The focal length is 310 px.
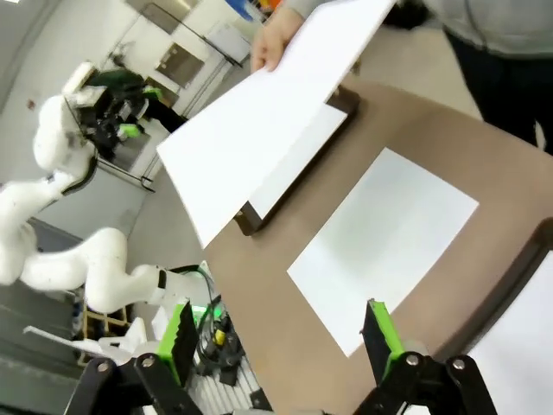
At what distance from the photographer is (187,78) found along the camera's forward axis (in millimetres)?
3991

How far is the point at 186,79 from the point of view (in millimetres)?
3986

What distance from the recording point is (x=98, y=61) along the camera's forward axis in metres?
3.293

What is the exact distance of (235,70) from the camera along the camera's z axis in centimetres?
399.8

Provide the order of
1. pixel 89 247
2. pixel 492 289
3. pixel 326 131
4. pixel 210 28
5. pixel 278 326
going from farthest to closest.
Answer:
pixel 210 28, pixel 89 247, pixel 326 131, pixel 278 326, pixel 492 289

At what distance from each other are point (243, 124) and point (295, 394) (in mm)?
426

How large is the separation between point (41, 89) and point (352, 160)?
451.6 cm

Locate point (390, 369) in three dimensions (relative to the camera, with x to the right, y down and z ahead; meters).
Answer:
(0.039, 0.053, 0.094)

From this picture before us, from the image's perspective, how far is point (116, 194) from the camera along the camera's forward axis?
4327mm

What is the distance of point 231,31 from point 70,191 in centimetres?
374.3

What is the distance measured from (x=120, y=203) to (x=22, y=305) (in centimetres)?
226.0

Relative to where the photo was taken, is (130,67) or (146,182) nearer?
(130,67)

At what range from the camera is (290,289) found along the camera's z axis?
56.6 cm

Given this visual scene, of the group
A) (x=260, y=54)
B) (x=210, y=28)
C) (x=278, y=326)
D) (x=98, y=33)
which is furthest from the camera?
(x=210, y=28)

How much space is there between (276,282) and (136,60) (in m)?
4.142

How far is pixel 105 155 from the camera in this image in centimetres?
382.9

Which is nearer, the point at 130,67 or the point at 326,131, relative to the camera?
the point at 326,131

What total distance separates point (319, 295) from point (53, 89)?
452.7cm

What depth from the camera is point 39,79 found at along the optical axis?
119.37 inches

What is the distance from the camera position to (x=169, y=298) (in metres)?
0.874

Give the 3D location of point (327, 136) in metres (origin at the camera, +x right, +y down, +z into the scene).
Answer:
(0.108, -0.172, 0.649)

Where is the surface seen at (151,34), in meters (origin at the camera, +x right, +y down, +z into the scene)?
(-1.673, -2.423, 3.417)

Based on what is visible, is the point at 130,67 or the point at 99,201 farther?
the point at 99,201
